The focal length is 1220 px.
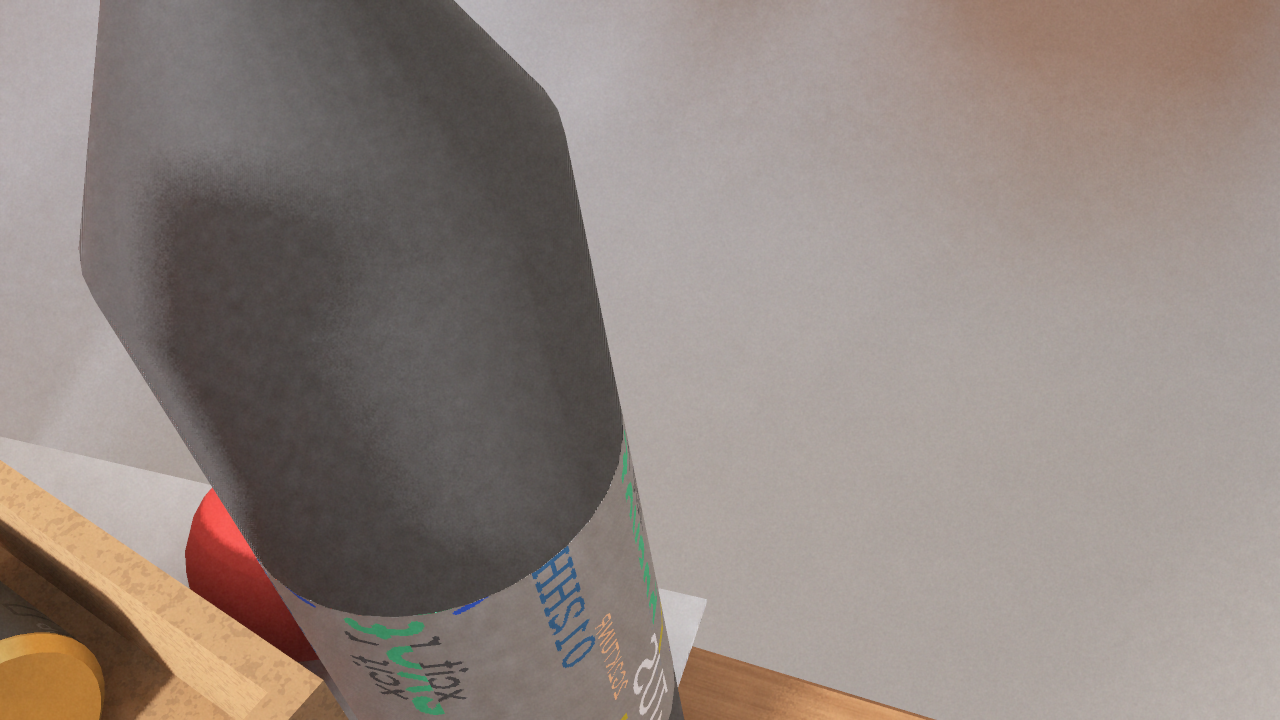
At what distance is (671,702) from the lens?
350mm

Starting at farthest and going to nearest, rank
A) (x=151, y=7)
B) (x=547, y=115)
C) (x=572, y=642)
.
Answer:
(x=572, y=642) > (x=547, y=115) > (x=151, y=7)

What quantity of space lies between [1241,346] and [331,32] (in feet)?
4.08

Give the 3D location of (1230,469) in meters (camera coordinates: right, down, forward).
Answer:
(0.550, 0.102, 1.141)

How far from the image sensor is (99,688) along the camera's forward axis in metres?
0.39

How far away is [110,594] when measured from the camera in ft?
1.25

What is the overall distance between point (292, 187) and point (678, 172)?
53.95 inches

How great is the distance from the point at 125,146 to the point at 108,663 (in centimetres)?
29.8

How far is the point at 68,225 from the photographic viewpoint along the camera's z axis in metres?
1.61

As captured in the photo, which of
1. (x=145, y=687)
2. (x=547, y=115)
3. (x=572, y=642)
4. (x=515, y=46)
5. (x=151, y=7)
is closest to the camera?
(x=151, y=7)

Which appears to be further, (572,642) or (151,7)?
(572,642)

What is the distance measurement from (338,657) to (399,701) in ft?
0.06

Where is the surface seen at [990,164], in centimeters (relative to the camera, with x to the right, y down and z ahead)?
(42.1, -23.5, 147.2)

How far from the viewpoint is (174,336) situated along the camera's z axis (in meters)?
0.19

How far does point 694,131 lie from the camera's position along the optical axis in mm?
1585

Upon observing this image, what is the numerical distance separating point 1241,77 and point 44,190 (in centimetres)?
157.2

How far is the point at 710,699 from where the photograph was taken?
0.40m

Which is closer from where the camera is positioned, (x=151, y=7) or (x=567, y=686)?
(x=151, y=7)

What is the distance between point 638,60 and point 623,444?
150.2cm

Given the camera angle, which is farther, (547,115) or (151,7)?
(547,115)

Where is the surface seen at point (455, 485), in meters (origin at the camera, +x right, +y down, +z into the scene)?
(-0.033, 0.023, 0.221)

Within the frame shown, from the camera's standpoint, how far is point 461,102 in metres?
0.19

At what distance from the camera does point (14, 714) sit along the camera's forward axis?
36.6 centimetres
